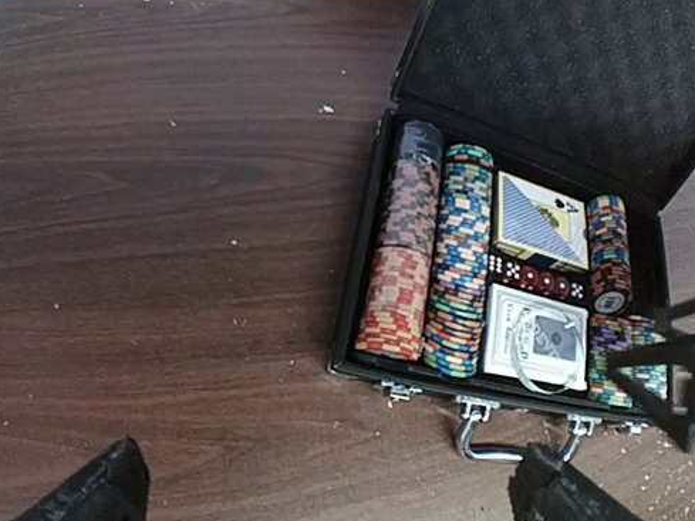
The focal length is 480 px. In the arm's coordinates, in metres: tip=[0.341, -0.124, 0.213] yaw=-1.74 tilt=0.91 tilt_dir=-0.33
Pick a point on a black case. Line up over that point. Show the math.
Black case: pixel (570, 50)
Going straight down, the gripper lands at: (260, 458)
Error right in the image ~ 0.207 m
Error up in the image ~ 0.276 m
Image right, in the arm's axes = (cos(yaw), sin(yaw)) = (cos(-1.74), sin(-1.74)) = (-0.168, -0.986)
Image up, in the arm's axes = (-sin(yaw), cos(yaw)) = (0.986, -0.168)
Move = error right * image right + error up * image up = 0.207 * (-0.168, -0.986) + 0.276 * (0.986, -0.168) = (0.237, -0.250) m
New position = tip + move = (0.341, -0.124) + (0.237, -0.250) = (0.578, -0.374) m
Length of the move = sqrt(0.237**2 + (-0.250)**2) = 0.344 m
Lined up already (within 0.02 m)? 0.344 >= 0.02, so no
